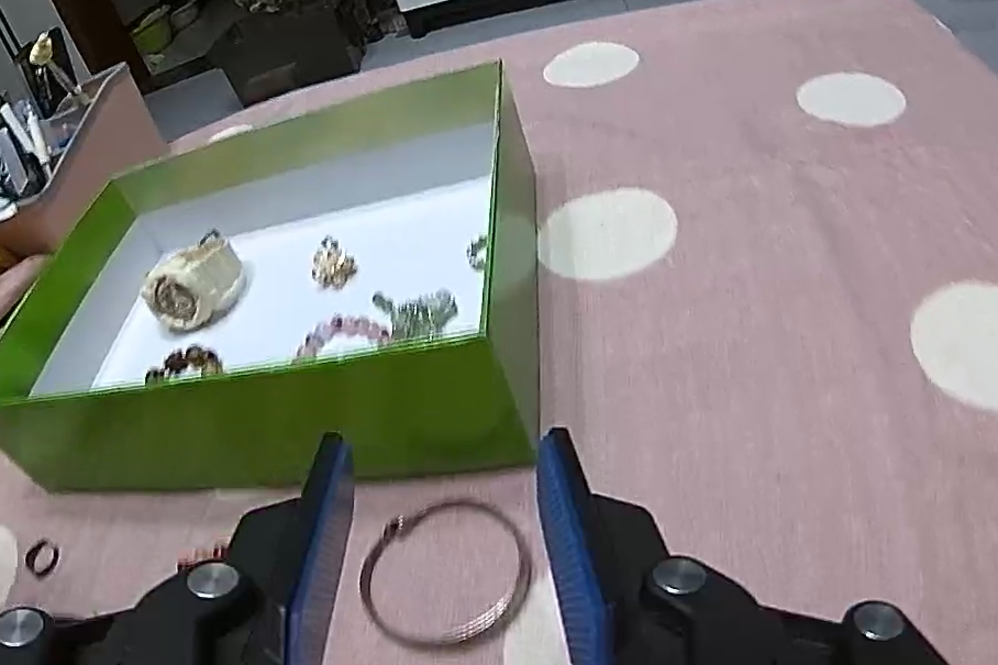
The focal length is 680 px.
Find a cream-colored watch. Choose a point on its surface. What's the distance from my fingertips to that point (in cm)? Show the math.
Where the fingertips would meet: pixel (455, 465), depth ≈ 12.9 cm
Cream-colored watch: pixel (193, 286), depth ≈ 36.2 cm
Ahead = object depth − fingertip depth = 36.2 − 12.9 = 23.3 cm
Right of the fingertips ≈ -14.5 cm
Down from the fingertips ≈ -3.2 cm
Straight-line distance = √(ahead² + right² + down²) = √(23.3² + (-14.5)² + (-3.2)²) = 27.6 cm
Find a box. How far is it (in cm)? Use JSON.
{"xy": [407, 172], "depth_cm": 40.0}
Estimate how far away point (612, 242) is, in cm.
32.6
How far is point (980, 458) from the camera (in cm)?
17.9
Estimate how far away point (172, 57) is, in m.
2.84
